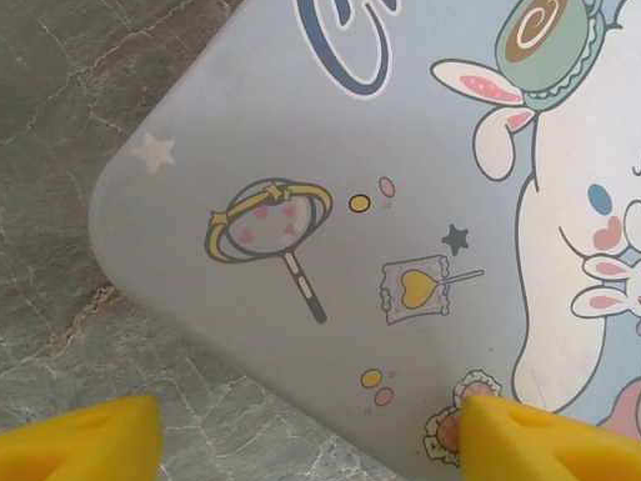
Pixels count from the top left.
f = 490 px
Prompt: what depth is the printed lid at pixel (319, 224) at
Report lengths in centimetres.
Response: About 9.0 cm.

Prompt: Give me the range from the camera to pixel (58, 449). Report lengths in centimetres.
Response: About 7.0 cm.

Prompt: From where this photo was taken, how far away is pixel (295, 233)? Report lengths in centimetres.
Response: About 8.8 cm.

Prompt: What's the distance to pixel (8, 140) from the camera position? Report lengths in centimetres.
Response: About 12.9 cm.

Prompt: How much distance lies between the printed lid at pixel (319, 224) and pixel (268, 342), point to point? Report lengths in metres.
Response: About 0.023 m.

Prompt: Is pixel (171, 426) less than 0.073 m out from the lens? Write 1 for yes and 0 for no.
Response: 0

